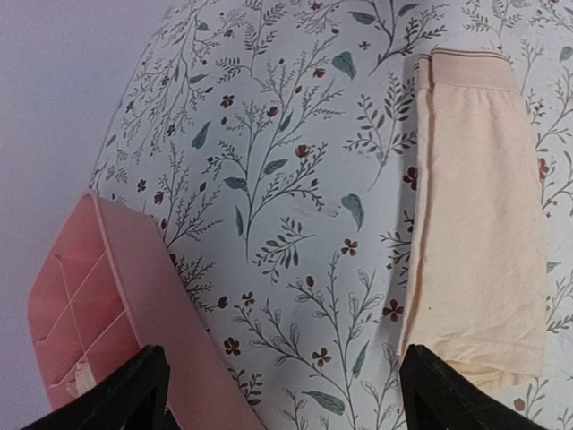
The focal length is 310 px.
Q: Taking the surface at x=272, y=314 as the closer one, how much farther is the surface at x=288, y=86 in cm? Round it.
A: by 4 centimeters
Q: How far does the surface at x=99, y=213 lie from the point of view of this shot in cm? Round it.
A: Around 22 centimeters.
Q: Checking: how far is the surface at x=296, y=389 from my camera right now in cm? Round it.
A: It's 21 centimeters away.
